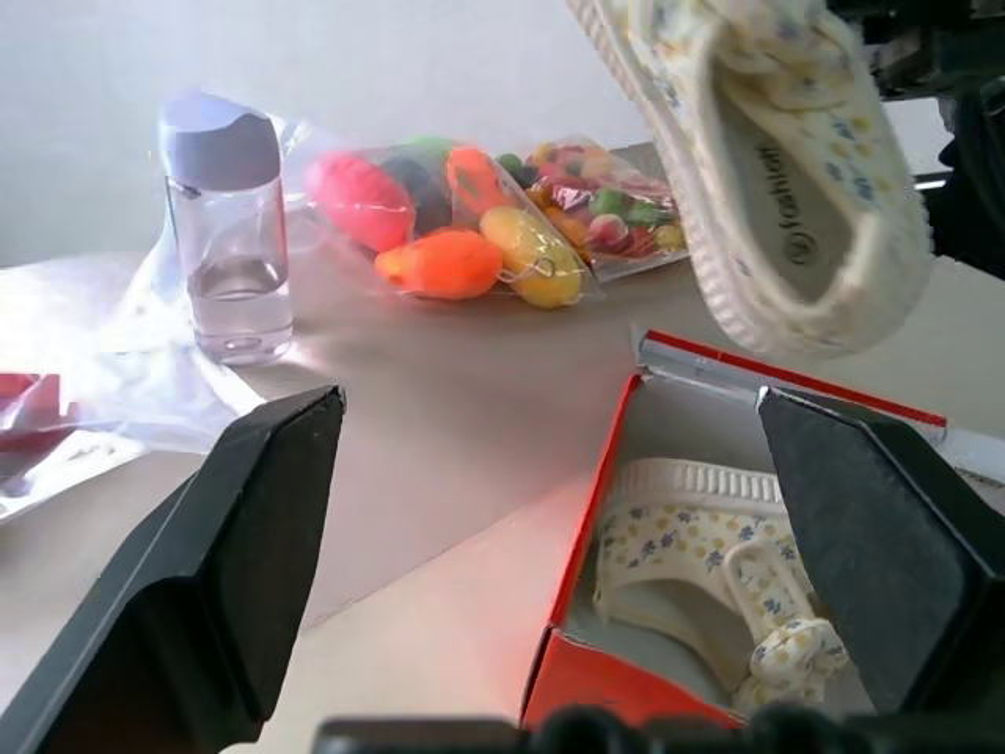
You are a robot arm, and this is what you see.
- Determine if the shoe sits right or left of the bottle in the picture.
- Right.
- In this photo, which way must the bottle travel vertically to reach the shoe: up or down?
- Down.
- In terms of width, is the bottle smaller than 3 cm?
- Nope.
